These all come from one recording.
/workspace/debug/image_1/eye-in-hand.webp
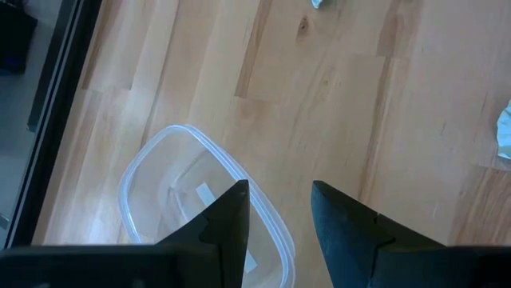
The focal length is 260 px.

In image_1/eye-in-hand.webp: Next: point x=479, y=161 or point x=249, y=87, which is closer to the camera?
Point x=479, y=161

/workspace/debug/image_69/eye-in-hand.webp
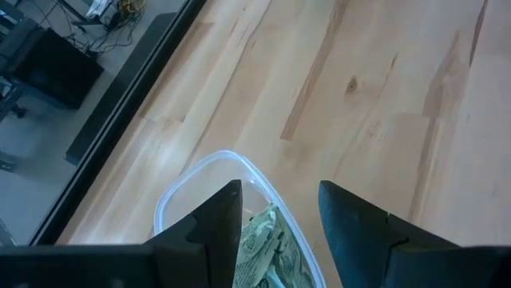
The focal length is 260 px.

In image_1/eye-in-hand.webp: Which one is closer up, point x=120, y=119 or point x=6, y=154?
Point x=120, y=119

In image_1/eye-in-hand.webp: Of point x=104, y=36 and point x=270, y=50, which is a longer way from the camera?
Point x=104, y=36

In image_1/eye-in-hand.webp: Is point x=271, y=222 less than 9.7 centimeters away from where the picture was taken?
No

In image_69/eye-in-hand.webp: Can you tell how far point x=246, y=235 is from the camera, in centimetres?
17.4 centimeters

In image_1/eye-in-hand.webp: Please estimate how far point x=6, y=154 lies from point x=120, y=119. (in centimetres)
221.0 centimeters

